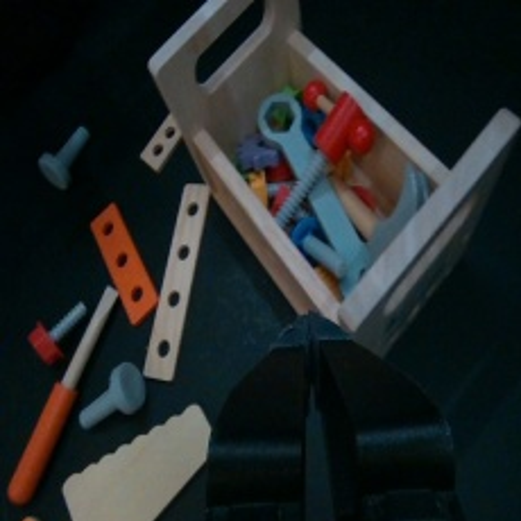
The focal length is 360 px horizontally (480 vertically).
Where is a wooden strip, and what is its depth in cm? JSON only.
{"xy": [164, 343], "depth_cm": 32.6}
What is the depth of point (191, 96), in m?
0.252
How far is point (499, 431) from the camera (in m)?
0.254
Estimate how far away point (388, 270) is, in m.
0.173
